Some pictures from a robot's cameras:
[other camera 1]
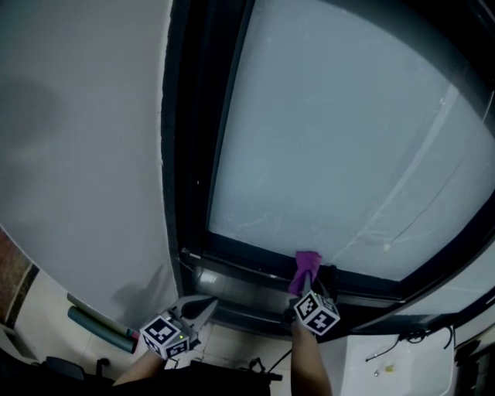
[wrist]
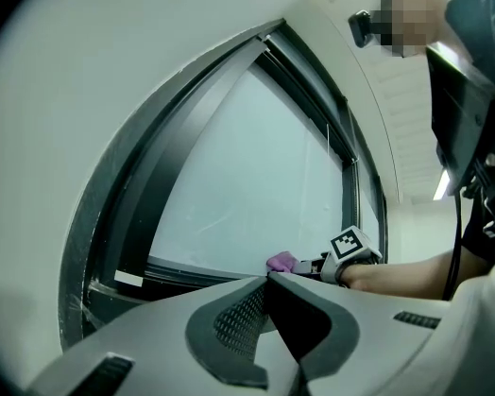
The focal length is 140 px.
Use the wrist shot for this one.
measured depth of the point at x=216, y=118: 33 centimeters.
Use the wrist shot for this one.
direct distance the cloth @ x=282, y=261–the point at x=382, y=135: 195 centimeters.
